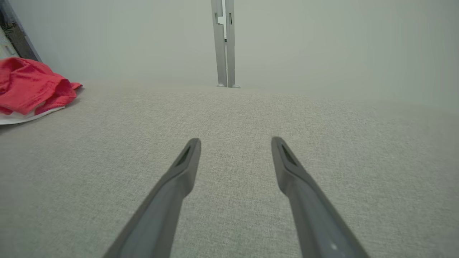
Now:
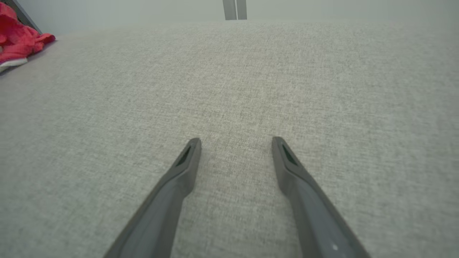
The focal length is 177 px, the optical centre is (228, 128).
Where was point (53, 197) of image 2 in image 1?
[137, 202]
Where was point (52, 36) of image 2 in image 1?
[81, 85]
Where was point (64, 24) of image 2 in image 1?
[72, 66]
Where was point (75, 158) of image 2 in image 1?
[145, 180]
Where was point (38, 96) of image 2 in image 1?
[95, 137]
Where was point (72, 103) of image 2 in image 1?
[129, 145]
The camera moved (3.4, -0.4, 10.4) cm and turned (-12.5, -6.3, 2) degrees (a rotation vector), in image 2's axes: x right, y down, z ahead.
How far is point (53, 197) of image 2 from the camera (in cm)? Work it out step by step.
In image 1: (137, 202)
Lens distortion: too large to triangulate
Estimated depth ≈ 10.4 cm
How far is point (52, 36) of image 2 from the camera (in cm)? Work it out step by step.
In image 1: (81, 85)
Lens distortion: too large to triangulate
Estimated depth ≈ 35.4 cm
